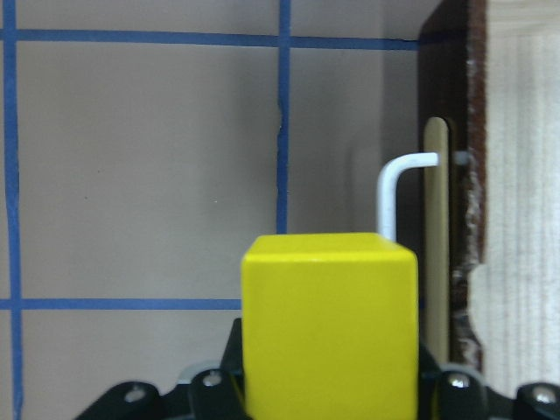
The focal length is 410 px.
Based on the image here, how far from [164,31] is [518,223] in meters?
0.321

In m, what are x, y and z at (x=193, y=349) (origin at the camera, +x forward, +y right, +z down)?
(0.386, -0.088, 0.133)

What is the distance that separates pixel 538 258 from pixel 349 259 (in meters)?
0.233

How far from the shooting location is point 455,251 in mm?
230

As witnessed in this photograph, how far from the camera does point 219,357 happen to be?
38.8 cm

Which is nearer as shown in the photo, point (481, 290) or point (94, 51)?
point (481, 290)

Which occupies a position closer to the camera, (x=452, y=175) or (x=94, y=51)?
(x=452, y=175)

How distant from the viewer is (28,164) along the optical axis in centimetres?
35.8

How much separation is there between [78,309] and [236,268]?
0.490ft

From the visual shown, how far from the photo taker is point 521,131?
0.272 metres

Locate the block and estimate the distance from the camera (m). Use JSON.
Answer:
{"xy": [328, 342], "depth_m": 0.114}

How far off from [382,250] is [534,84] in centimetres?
22.4

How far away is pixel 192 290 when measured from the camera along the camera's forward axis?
38.3 centimetres

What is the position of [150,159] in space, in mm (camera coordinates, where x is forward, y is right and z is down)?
(367, -123, -44)

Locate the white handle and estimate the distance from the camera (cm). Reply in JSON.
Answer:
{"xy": [391, 197], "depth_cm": 25.0}

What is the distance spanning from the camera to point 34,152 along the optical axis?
0.357m

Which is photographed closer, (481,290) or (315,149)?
(481,290)

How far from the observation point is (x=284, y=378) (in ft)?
0.378

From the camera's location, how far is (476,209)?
0.206m
